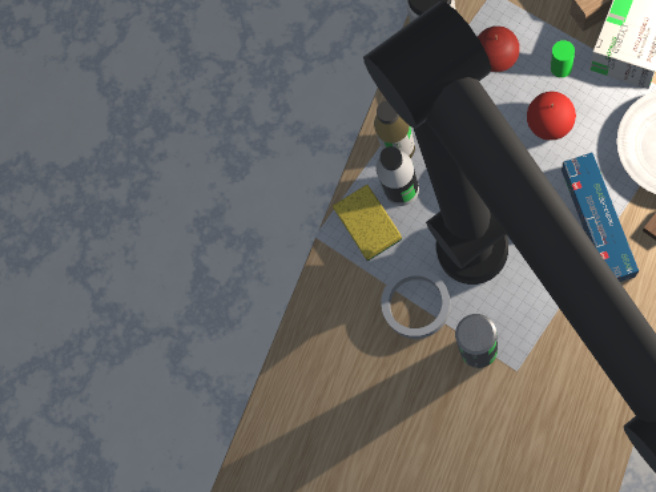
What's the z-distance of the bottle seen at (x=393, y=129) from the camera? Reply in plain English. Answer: Looks like 4.3 ft.
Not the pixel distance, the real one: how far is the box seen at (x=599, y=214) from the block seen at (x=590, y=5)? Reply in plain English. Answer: Close to 1.0 ft.
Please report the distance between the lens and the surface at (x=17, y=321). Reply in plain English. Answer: Approximately 7.6 ft.
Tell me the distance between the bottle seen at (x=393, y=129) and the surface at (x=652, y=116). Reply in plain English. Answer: About 1.3 ft.
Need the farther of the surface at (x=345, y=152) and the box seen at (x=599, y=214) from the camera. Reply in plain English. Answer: The surface at (x=345, y=152) is more distant.
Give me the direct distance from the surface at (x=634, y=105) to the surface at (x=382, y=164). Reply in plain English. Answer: It comes to 1.3 ft.
